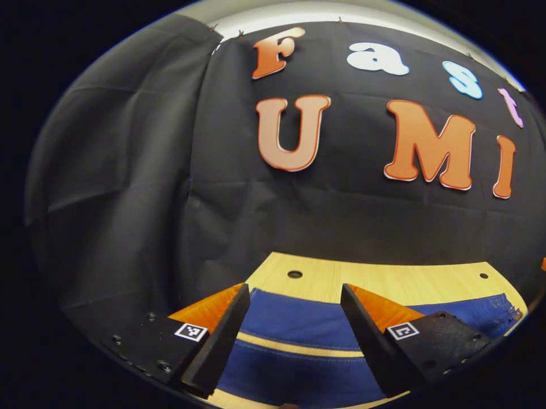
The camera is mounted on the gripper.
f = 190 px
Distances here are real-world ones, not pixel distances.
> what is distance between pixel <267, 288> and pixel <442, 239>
71.1 centimetres
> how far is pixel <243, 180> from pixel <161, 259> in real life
48.8 centimetres
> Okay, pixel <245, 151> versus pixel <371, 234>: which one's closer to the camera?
pixel <371, 234>
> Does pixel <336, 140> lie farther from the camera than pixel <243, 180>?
no
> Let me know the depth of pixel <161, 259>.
57.1 centimetres
